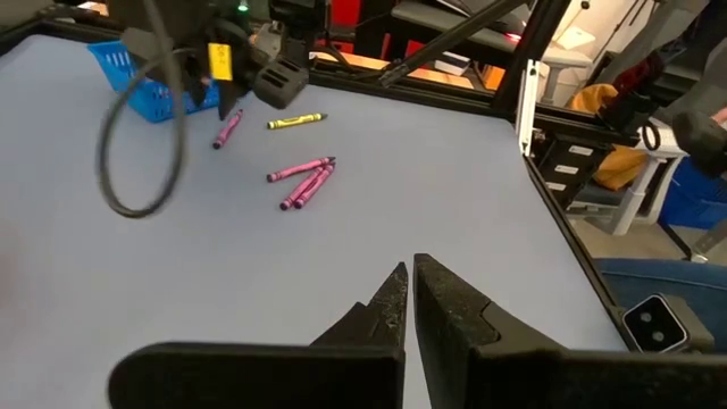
Find out if the yellow crayon located at (298,120) is farther than 200 mm from the camera Answer: Yes.
Find out if point (205,241) is farther than 400 mm from the camera Answer: No.
Find out if point (402,194) is farther than 250 mm from the camera Answer: Yes.
Find out if point (444,297) is farther than 60 mm from the camera Answer: Yes.
Find out if point (327,182) is farther than 300 mm from the camera Answer: Yes.
